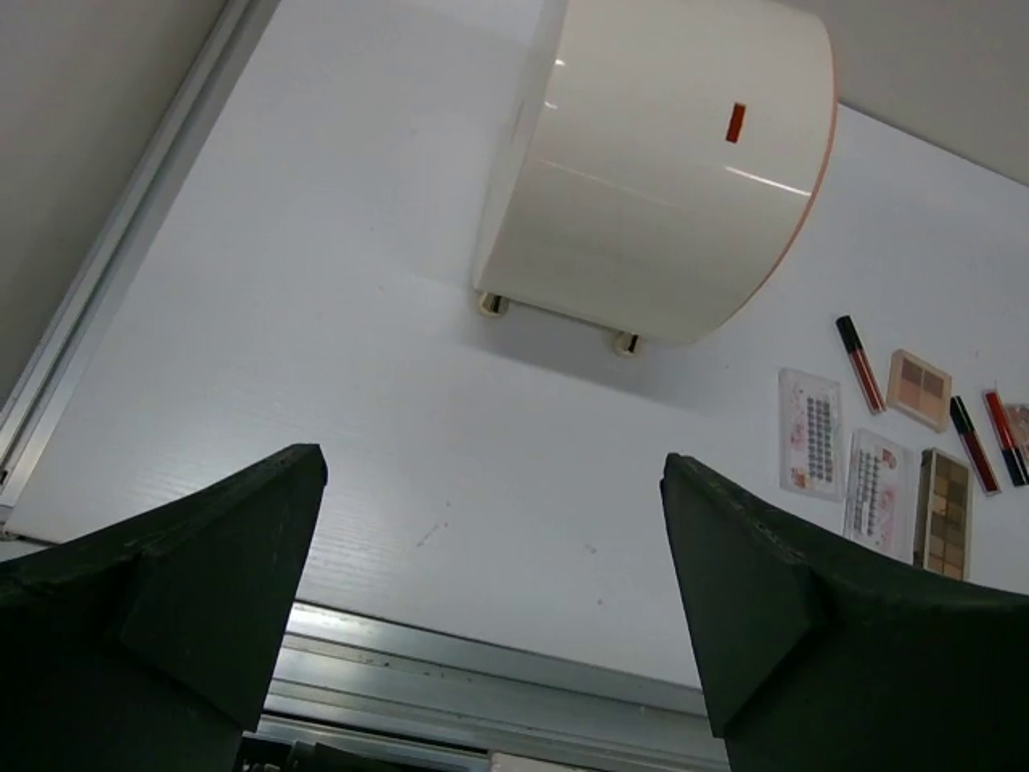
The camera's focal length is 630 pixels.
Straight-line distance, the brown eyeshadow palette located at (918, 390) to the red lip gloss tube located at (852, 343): 8.6 centimetres.
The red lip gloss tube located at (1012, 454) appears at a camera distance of 64.9 centimetres.
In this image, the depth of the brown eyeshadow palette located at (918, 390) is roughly 64.2 centimetres.
